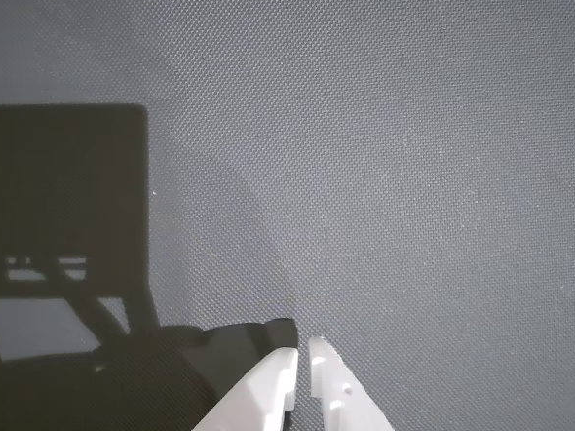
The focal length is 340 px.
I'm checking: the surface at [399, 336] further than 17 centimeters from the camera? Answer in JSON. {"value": false}
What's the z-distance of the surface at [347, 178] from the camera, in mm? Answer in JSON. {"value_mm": 124}
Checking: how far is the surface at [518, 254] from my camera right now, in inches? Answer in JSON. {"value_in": 5.1}
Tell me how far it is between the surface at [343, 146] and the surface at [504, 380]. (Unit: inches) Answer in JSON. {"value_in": 4.0}
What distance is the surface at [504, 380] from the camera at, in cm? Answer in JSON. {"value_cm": 12.6}
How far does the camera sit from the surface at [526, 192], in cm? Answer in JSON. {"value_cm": 13.1}
